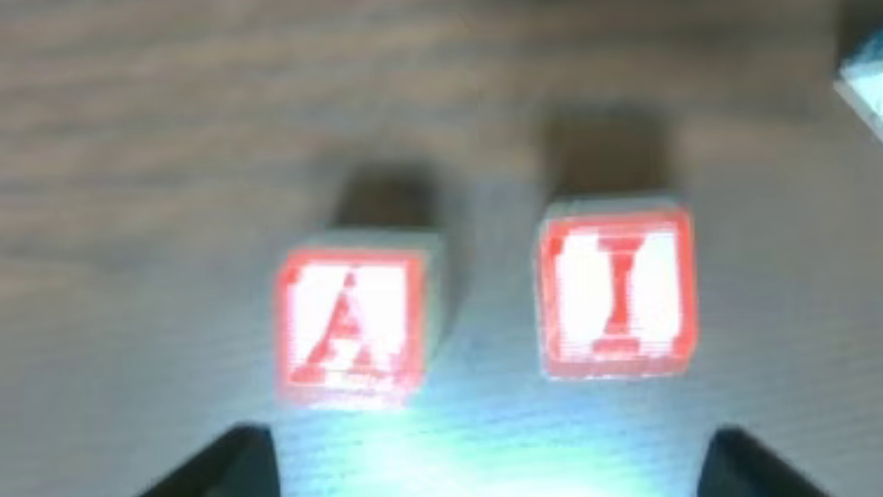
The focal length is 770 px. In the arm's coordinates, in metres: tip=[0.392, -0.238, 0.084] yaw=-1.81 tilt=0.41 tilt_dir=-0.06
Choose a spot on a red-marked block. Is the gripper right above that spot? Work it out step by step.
Red-marked block: pixel (620, 330)
Where the gripper would land: (505, 310)
Gap right in the image ≈ 0.025 m
Gap up in the image ≈ 0.003 m
Image right, in the arm's axes = (cos(yaw), sin(yaw)) = (cos(-1.81), sin(-1.81)) = (-0.237, -0.972)
Image up, in the arm's axes = (-sin(yaw), cos(yaw)) = (0.972, -0.237)
Move = gap right × image right + gap up × image up = 0.025 × (-0.237, -0.972) + 0.003 × (0.972, -0.237) = (-0.003, -0.025) m
Goal = tip + move = (0.392, -0.238) + (-0.003, -0.025) = (0.389, -0.263) m
Length of the move = √((-0.003)² + (-0.025)²) = 0.025 m
Lined up (within 0.02 m)? 0.025 ≥ 0.02, so no
